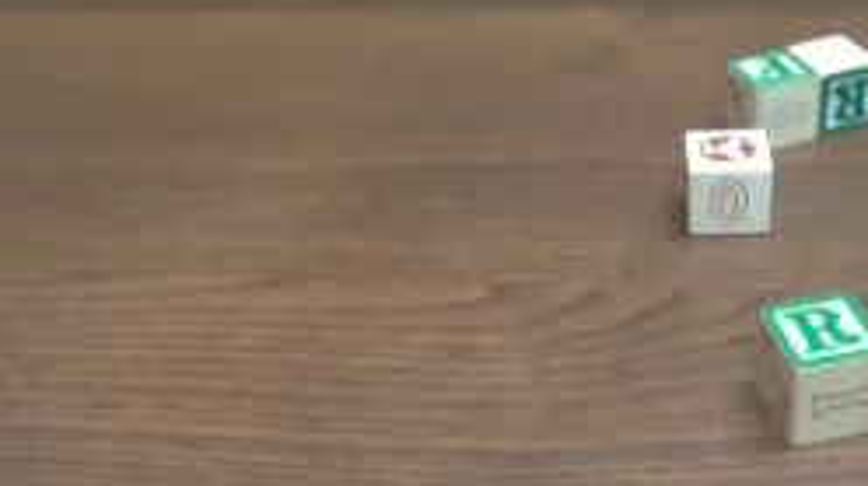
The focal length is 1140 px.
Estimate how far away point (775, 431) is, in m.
0.339
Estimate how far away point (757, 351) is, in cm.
37.1
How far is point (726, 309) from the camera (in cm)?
39.0
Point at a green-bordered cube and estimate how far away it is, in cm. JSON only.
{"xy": [827, 358], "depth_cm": 32.0}
